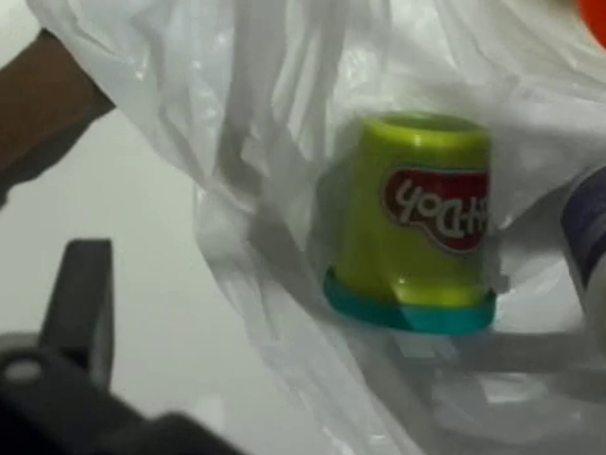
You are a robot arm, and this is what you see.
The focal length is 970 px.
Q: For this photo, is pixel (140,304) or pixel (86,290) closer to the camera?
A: From the camera's viewpoint, the closer of pixel (140,304) and pixel (86,290) is pixel (86,290).
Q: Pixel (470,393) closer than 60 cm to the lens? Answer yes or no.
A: yes
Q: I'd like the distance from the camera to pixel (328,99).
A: The depth of pixel (328,99) is 29.8 cm.
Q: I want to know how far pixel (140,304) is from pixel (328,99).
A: In the real scene, pixel (140,304) and pixel (328,99) are separated by 10.1 cm, point to point.
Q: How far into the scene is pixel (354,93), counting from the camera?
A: In this image, the depth of pixel (354,93) is roughly 29.8 cm.
